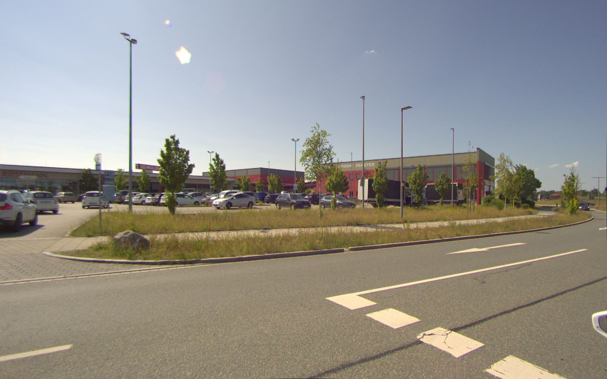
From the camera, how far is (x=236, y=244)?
872 cm

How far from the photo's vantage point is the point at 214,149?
3617 centimetres

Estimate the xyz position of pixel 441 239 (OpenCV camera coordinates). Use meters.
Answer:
(5.21, 1.76, 11.92)

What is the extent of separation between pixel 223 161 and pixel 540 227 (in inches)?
1179

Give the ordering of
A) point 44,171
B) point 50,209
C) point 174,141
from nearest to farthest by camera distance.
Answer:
point 174,141, point 50,209, point 44,171

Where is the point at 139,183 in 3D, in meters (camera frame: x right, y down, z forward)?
(-25.18, -1.14, 47.21)

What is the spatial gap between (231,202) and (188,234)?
19112 millimetres

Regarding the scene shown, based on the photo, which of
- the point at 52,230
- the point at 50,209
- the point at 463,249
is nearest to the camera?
the point at 463,249

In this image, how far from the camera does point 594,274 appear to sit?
6.14 metres

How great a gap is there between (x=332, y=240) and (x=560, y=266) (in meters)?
5.96

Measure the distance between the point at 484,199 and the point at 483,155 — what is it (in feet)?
56.7

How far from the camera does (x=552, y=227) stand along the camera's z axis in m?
18.1

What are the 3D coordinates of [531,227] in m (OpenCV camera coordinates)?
(12.69, 1.94, 17.48)

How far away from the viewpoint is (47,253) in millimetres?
7674

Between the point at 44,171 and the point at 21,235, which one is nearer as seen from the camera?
the point at 21,235

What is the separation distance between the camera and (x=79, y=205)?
91.4 feet

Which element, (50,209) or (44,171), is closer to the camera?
(50,209)

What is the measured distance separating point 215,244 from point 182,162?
12428mm

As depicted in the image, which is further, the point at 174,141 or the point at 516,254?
the point at 174,141

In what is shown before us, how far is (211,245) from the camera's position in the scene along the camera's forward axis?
27.6ft

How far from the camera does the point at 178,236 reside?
975cm

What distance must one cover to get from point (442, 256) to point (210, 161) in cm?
3187

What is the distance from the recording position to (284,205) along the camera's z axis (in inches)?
900
